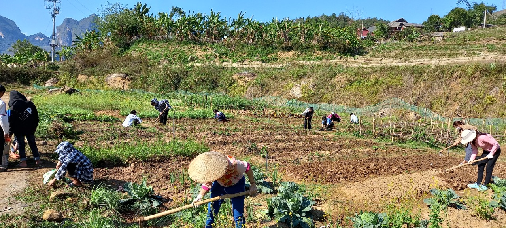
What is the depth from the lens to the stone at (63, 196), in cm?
412.1
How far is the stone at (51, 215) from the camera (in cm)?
347.7
